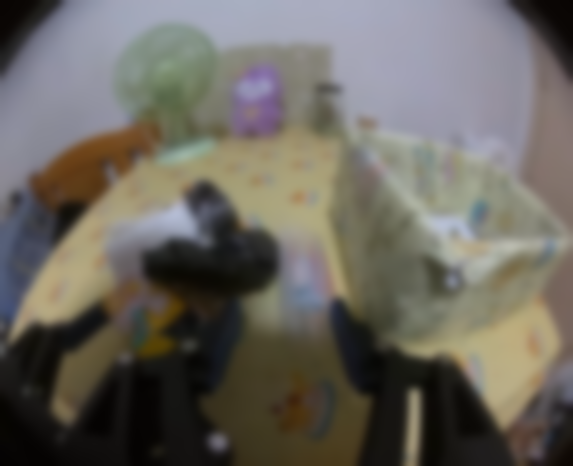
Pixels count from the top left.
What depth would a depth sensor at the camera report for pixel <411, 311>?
79 mm.

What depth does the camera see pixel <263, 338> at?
141 mm.

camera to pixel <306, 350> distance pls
133 mm.

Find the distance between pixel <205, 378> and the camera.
65 mm.

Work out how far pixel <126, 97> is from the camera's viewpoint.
266 mm.

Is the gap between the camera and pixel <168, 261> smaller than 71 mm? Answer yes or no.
No.

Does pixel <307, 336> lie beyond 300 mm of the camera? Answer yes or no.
No.

